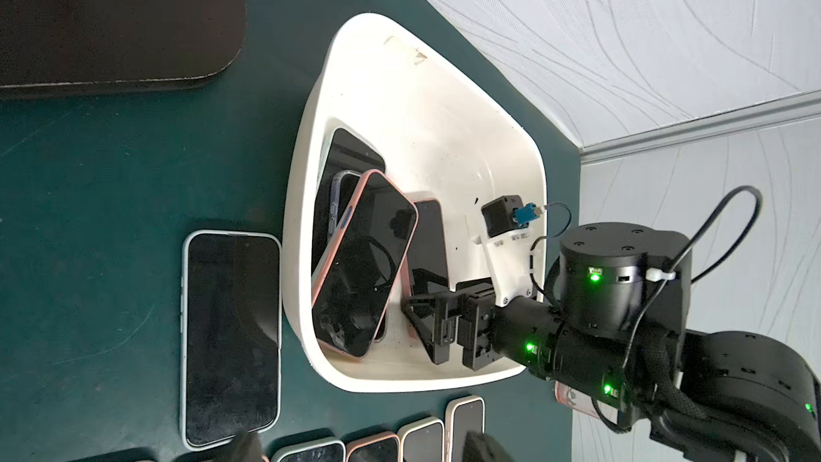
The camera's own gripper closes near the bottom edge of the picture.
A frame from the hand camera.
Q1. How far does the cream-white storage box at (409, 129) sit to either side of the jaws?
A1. Right: 2.0 in

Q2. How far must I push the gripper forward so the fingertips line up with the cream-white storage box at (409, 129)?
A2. 13.4 in

